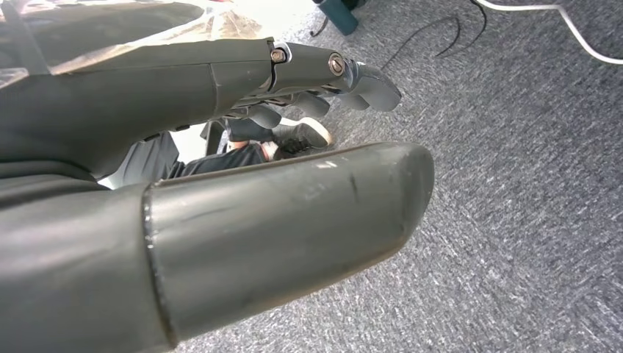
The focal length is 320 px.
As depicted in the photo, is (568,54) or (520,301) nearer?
(520,301)

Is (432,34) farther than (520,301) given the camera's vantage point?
Yes

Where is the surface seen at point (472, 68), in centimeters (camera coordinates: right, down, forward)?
(39.9, -27.6, 78.7)

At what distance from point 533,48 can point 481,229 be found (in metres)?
0.438

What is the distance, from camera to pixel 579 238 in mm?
521

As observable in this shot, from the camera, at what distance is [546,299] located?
51.3 cm

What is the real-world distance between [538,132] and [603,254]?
0.249 meters

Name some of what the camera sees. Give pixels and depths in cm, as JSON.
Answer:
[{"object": "carpeted floor", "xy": [514, 236], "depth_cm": 57.9}]

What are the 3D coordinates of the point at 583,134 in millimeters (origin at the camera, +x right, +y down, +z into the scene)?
(502, -83, 580)

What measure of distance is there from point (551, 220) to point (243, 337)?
0.771 meters

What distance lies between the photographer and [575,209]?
21.26 inches

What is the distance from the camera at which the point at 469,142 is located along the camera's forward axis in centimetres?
70.9

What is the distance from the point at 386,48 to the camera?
3.335 feet

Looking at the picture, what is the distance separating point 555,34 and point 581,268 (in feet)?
1.664

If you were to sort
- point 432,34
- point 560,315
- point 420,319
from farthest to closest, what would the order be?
point 432,34
point 420,319
point 560,315

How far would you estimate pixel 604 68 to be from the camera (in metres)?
0.606

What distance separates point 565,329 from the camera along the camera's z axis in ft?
1.592

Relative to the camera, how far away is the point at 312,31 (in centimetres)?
134.0
